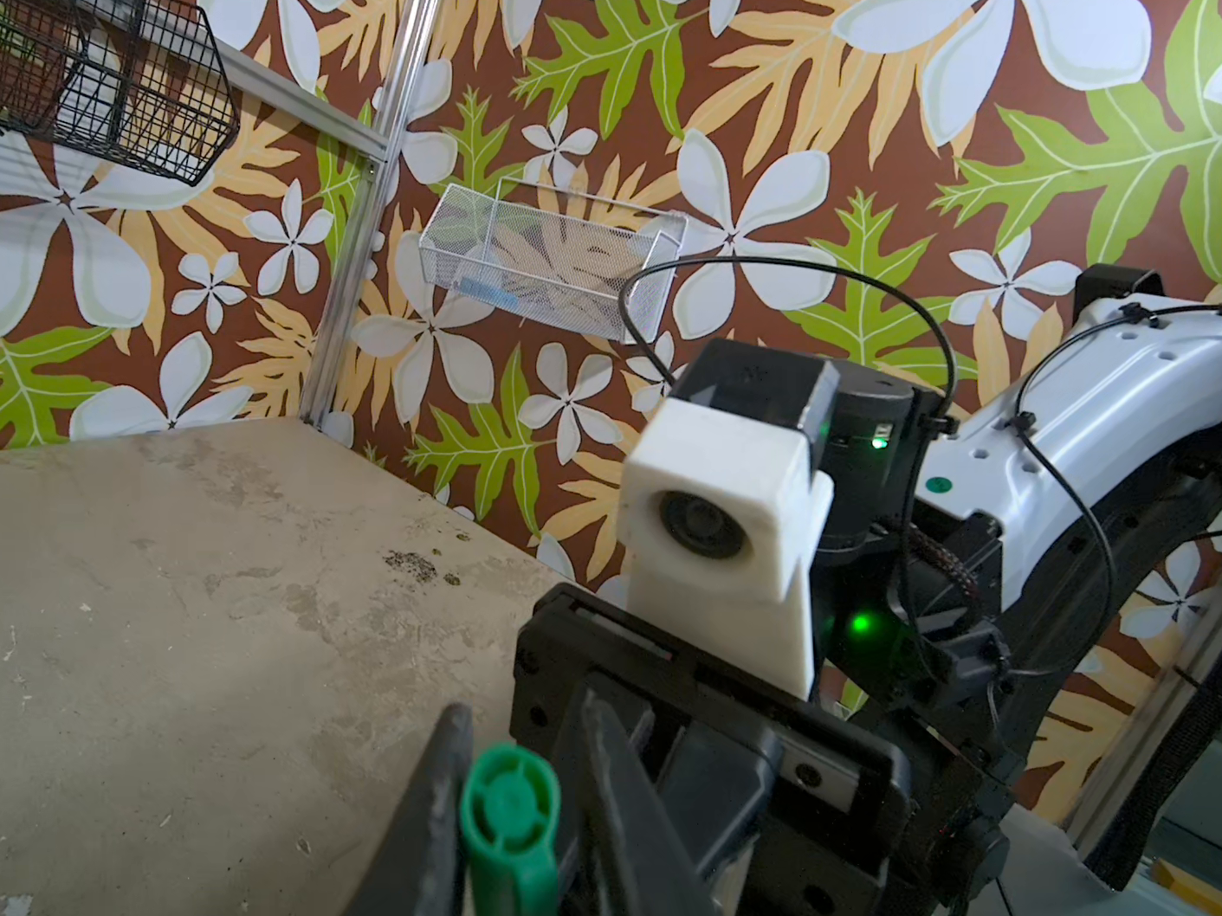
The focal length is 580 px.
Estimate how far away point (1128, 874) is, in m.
0.521
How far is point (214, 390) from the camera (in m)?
0.756
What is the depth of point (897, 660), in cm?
23.4
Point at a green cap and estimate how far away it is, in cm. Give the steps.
Location: (514, 798)
Edges: (465, 838), (552, 838)
Apparent span = 552 - 465 = 87 px
True span ≈ 1.0 cm
Distance = focal length × true span / apparent span = 580 × 1.0 / 87 = 6.7 cm
